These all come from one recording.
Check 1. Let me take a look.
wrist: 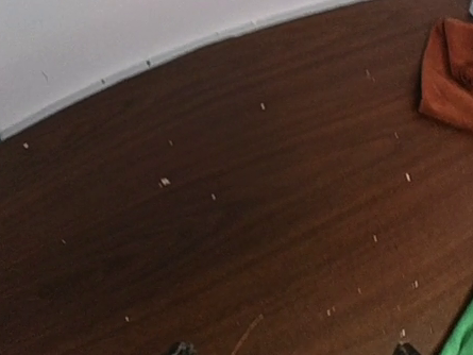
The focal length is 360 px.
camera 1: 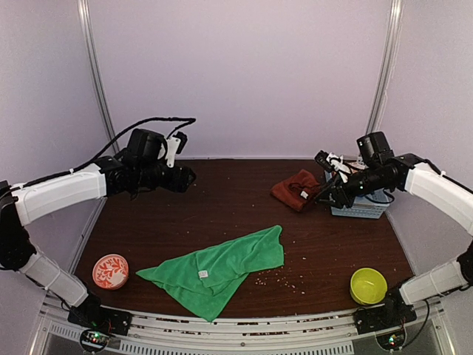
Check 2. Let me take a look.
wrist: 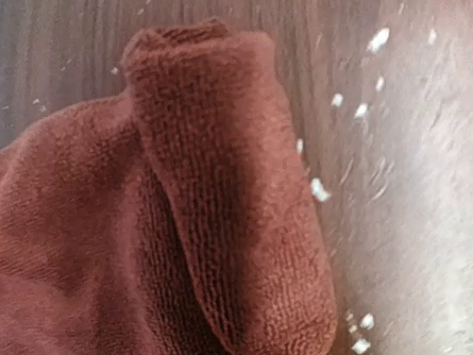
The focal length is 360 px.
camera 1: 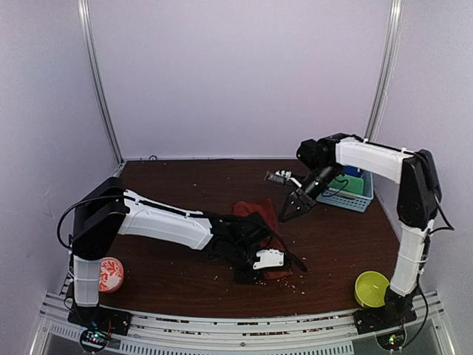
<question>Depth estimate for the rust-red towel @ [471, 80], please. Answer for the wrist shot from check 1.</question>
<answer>36.0 cm</answer>
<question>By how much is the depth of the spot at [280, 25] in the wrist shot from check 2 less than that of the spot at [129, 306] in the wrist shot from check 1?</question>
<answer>20.8 cm</answer>
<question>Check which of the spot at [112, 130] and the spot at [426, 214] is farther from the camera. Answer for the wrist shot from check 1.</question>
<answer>the spot at [112, 130]</answer>
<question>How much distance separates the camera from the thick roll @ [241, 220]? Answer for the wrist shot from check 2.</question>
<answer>8.9 cm</answer>
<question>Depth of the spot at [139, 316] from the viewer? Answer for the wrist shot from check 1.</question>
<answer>30.4 cm</answer>
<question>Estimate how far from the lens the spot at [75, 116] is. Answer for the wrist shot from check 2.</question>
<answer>11.5 cm</answer>
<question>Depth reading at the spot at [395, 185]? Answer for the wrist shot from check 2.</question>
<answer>9.0 cm</answer>
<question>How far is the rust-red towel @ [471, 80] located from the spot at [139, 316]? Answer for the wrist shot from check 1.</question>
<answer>45.3 cm</answer>
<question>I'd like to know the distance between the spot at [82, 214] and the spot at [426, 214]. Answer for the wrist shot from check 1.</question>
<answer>35.7 cm</answer>
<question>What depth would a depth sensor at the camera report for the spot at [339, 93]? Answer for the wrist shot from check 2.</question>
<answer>9.5 cm</answer>
